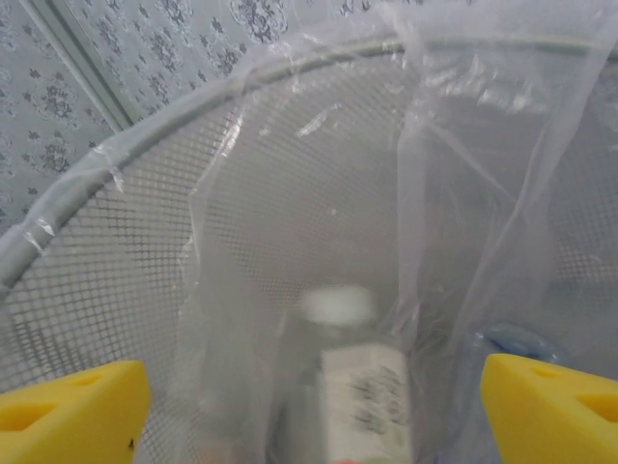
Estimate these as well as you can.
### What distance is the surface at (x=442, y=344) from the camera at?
~25.1 cm

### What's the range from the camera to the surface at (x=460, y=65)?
~14.6 cm

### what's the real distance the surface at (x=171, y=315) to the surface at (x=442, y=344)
~17.6 cm

